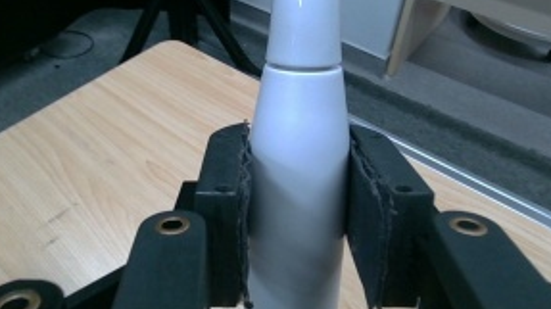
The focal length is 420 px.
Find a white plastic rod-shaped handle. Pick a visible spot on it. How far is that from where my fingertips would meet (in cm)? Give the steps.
Where the fingertips would meet: pixel (291, 156), depth ≈ 11.2 cm
White plastic rod-shaped handle: pixel (300, 129), depth ≈ 8.6 cm
Forward = object depth - fingertip depth = 8.6 - 11.2 = -2.6 cm
Right of the fingertips ≈ 0.0 cm
Down from the fingertips ≈ -0.7 cm
Total distance = √(forward² + right² + down²) = √((-2.6)² + 0.0² + (-0.7)²) = 2.7 cm
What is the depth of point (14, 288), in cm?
6.0
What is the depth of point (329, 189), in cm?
9.0
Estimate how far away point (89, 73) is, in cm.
150.4
